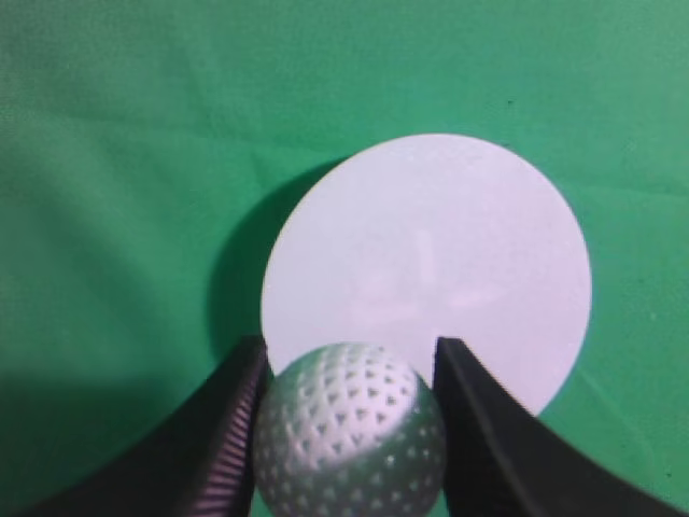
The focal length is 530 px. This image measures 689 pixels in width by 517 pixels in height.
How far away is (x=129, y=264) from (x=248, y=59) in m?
0.087

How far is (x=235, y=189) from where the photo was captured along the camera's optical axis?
0.639 ft

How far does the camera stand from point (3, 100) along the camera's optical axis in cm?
19.2

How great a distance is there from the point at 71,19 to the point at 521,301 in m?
0.191

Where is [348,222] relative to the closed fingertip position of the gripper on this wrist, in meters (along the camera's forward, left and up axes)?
(0.064, 0.001, 0.038)

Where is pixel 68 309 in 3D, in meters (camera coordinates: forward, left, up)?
(0.197, 0.102, -0.026)

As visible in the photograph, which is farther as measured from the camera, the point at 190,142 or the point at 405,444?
the point at 190,142

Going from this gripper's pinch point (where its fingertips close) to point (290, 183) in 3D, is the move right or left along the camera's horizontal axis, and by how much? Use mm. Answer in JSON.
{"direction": "left", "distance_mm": 22}

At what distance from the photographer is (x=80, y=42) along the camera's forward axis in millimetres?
191

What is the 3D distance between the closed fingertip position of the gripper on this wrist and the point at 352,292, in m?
0.070

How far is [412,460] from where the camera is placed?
9.1 cm

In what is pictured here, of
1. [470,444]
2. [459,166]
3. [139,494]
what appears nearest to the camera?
[139,494]

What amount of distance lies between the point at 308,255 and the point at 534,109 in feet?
0.320

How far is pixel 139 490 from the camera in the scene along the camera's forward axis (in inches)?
2.52

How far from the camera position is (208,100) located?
0.633 ft

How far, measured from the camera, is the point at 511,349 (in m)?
0.195

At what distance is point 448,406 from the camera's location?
3.89 inches

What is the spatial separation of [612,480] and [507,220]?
12.9 centimetres

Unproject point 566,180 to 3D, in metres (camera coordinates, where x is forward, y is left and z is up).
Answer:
(0.195, -0.081, 0.022)

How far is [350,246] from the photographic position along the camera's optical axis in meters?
0.186

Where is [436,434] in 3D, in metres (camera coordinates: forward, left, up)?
(0.097, -0.017, -0.035)

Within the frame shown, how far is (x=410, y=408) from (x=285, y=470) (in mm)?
24

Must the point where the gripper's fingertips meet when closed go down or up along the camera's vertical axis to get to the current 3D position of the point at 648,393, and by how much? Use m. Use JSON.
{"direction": "down", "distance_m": 0.026}

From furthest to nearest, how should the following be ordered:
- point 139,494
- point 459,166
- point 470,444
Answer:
point 459,166, point 470,444, point 139,494

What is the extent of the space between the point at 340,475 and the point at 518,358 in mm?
126

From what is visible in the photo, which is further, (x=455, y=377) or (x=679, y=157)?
(x=679, y=157)

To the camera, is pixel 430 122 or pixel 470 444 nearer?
pixel 470 444
